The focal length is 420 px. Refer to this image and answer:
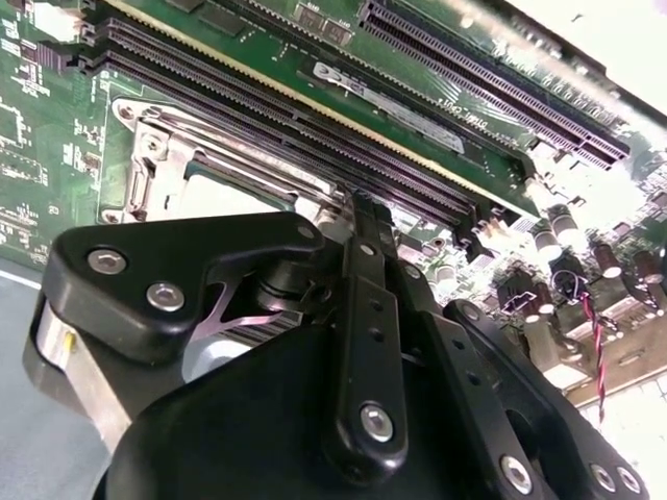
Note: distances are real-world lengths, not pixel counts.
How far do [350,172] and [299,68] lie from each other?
0.047m

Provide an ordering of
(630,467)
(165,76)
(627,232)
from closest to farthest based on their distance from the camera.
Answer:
1. (630,467)
2. (165,76)
3. (627,232)

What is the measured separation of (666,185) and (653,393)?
0.075 metres

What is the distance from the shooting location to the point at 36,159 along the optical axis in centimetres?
16.3

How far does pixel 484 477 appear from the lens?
6.0 centimetres

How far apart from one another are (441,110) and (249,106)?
0.200 ft

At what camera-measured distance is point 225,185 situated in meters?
0.151

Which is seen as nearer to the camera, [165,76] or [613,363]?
[165,76]

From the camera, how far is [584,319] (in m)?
0.168

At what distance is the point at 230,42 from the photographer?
0.099 m

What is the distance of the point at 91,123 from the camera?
0.486 feet

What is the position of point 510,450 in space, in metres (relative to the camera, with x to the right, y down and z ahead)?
(0.029, 0.033, 0.066)

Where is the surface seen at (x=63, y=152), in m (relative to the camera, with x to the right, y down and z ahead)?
(-0.104, -0.037, 0.159)

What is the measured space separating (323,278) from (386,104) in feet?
0.165

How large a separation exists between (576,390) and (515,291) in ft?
0.173

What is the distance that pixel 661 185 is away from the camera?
0.139m

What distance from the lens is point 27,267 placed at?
0.696 feet

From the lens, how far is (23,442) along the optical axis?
0.555ft

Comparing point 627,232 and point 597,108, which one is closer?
point 597,108

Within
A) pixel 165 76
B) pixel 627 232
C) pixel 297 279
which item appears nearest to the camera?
pixel 297 279

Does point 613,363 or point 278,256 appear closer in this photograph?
point 278,256

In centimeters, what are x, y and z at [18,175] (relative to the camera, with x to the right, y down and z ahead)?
(-13.0, -3.0, 17.0)
